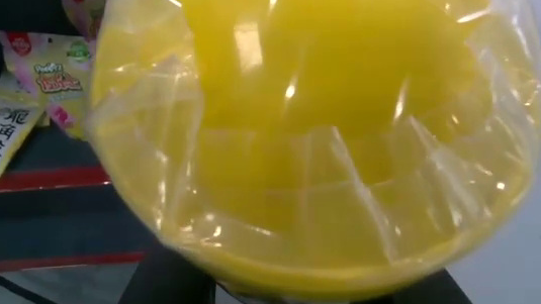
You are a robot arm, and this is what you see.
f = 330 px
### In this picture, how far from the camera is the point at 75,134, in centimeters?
61.1 cm

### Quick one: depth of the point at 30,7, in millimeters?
625 mm

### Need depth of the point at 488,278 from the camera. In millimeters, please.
1111 mm

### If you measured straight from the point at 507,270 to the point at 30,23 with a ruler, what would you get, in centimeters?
149.7 cm

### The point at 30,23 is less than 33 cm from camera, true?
nope

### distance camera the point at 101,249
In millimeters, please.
901 mm

